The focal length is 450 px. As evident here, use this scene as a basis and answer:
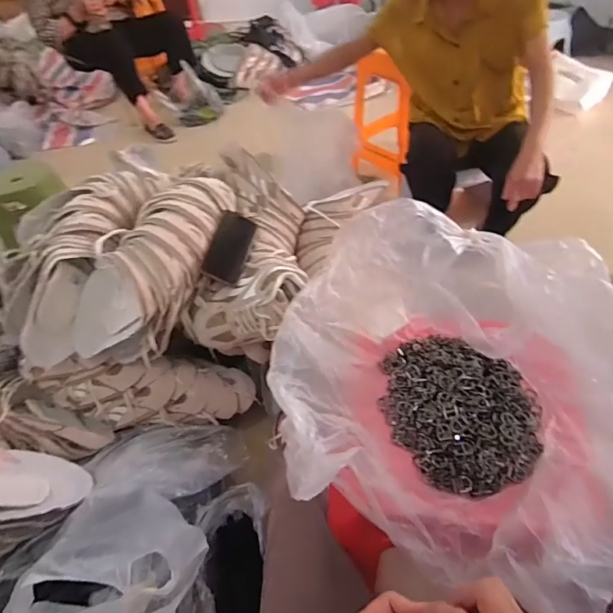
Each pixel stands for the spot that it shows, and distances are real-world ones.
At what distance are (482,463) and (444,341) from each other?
0.578ft

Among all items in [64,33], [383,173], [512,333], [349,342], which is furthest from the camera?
[64,33]

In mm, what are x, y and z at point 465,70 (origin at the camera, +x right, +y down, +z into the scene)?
(435, -638, 1224)

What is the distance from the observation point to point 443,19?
3.928 ft

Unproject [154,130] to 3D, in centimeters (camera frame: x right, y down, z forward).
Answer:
(-75.6, -88.5, 237.0)

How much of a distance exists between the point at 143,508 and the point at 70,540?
115 mm

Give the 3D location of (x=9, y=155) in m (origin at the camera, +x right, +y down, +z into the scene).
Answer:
(-1.458, -0.742, 2.363)

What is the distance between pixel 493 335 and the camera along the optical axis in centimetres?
55.4

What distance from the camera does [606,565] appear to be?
0.370m

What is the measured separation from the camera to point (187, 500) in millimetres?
834

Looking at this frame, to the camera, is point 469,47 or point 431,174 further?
point 431,174

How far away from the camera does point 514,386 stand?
54.7 cm

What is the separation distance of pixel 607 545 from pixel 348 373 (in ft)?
1.029

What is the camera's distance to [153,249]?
839mm

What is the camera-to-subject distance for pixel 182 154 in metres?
2.414

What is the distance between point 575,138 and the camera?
84.06 inches

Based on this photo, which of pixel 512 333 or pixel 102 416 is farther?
pixel 102 416

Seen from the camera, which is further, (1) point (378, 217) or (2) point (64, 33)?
(2) point (64, 33)

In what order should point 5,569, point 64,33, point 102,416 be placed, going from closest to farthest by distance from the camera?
point 5,569, point 102,416, point 64,33

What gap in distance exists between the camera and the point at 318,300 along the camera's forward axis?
562 millimetres

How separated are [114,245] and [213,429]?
438 mm

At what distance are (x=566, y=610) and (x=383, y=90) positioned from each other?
2500 millimetres

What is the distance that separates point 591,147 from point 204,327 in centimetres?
213.6
